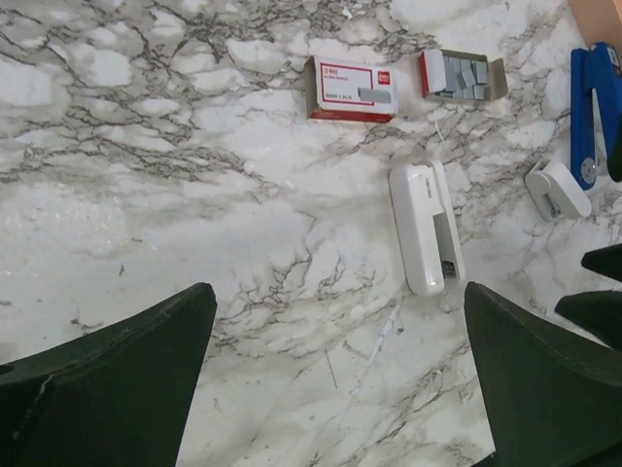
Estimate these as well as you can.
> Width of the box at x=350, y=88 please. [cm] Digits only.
4.0
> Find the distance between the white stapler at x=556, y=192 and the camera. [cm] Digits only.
40.0
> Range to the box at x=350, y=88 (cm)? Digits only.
30.2
